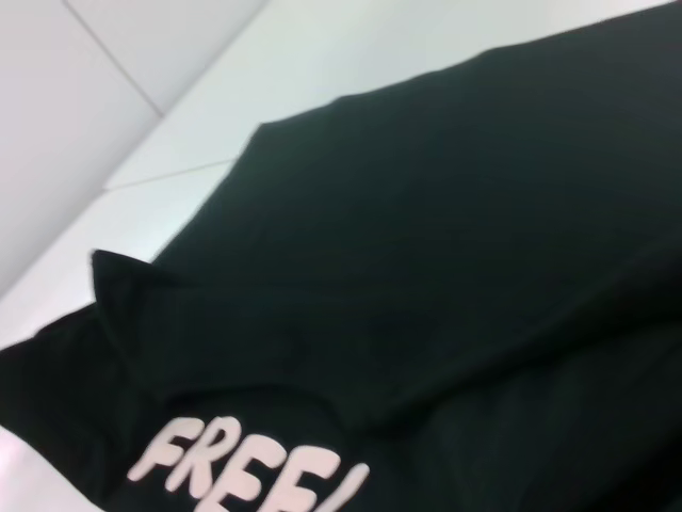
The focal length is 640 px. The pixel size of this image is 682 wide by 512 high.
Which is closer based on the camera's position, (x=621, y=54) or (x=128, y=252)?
(x=621, y=54)

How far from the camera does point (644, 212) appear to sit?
32.3cm

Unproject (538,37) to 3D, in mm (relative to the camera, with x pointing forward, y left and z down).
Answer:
(526, -154, -178)

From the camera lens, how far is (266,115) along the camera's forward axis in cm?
76.6

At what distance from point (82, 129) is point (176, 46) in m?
0.22

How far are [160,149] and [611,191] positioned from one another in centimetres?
70.9

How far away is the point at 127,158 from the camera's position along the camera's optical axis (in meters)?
1.02

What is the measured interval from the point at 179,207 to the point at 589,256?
1.617 feet

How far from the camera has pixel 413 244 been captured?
15.63 inches

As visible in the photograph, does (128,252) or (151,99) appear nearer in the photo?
(128,252)

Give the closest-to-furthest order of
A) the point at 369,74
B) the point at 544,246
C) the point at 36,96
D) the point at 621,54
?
the point at 544,246, the point at 621,54, the point at 369,74, the point at 36,96

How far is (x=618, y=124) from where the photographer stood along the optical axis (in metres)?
0.38

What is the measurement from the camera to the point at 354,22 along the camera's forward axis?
835 millimetres

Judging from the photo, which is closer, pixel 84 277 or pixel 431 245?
pixel 431 245

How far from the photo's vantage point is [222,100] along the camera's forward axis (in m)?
0.92

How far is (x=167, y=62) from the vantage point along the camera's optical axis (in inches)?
41.93

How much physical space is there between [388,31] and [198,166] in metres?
0.27

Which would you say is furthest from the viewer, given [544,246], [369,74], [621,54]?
[369,74]

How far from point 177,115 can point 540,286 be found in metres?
0.80

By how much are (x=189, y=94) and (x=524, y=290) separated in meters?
0.85

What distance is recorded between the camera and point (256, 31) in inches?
43.62

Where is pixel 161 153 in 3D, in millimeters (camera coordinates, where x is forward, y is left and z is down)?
(899, 258, -145)

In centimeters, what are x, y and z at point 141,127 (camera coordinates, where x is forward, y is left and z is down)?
(103.6, 32.9, -20.7)
